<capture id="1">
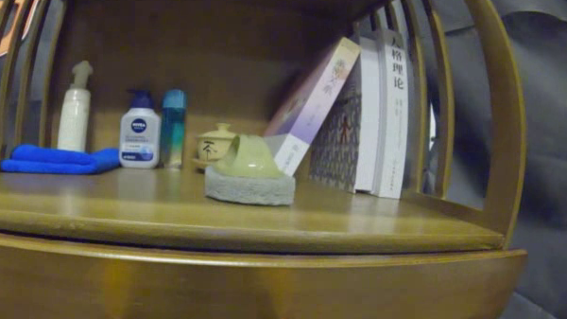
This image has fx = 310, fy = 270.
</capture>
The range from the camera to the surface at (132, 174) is 0.36 m.
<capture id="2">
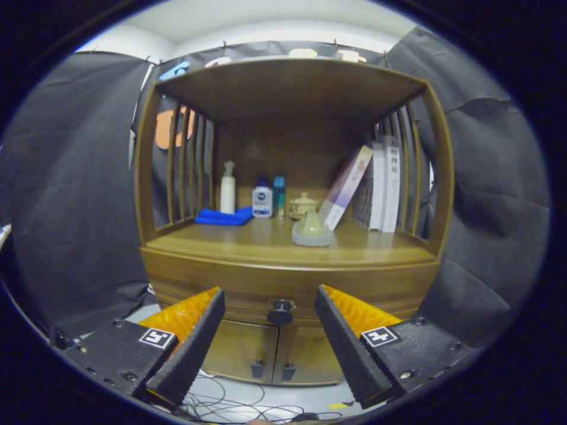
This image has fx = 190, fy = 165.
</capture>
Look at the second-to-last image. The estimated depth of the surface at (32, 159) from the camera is 0.31 m.
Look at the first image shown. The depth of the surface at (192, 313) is 0.12 m.
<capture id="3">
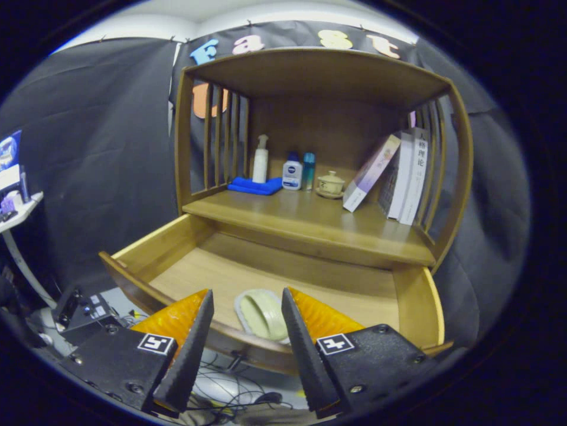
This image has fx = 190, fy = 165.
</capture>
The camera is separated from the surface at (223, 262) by 0.39 m.
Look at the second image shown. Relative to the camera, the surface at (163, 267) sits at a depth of 0.26 m.
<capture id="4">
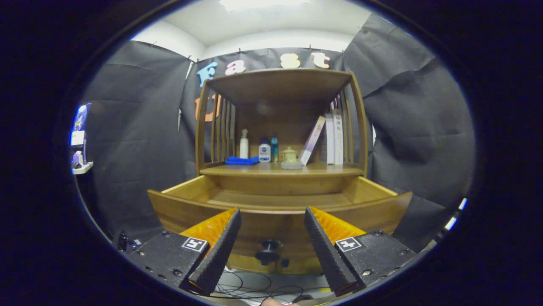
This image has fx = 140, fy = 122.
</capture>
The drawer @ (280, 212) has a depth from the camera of 0.16 m.
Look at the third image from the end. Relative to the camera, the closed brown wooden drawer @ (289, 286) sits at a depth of 0.25 m.
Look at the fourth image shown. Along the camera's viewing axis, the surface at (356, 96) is 0.34 m out.
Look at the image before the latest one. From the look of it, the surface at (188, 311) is 0.09 m from the camera.
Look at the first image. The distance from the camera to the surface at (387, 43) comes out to 0.40 m.
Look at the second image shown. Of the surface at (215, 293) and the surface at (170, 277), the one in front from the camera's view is the surface at (215, 293).
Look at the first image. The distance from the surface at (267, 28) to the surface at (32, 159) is 0.49 m.
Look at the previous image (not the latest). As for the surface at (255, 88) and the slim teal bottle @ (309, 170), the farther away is the slim teal bottle @ (309, 170).
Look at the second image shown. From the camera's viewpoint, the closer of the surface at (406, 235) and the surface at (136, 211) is the surface at (136, 211).
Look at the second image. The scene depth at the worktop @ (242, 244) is 0.32 m.
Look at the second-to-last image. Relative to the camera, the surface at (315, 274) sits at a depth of 0.37 m.
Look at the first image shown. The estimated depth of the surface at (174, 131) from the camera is 0.49 m.
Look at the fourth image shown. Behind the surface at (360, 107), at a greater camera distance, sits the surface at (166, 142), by 0.57 m.
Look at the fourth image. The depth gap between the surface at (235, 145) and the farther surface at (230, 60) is 0.31 m.
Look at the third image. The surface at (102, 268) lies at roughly 0.73 m from the camera.
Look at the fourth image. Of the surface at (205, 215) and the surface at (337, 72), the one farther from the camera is the surface at (337, 72).
